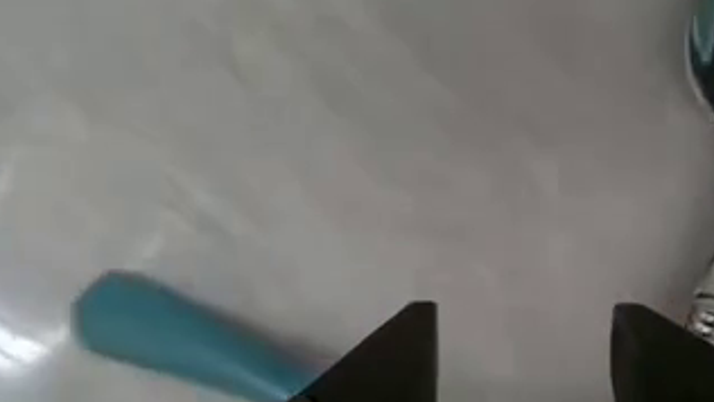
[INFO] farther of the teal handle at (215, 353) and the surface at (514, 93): the teal handle at (215, 353)
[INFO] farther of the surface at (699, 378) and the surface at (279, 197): the surface at (279, 197)
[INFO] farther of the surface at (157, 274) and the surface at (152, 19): the surface at (157, 274)
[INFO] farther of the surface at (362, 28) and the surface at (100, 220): the surface at (100, 220)
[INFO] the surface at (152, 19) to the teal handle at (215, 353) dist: 2.8 inches
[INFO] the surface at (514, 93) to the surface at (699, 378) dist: 2.6 inches
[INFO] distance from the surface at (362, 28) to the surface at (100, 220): 2.6 inches
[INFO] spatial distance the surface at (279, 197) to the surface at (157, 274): 1.3 inches
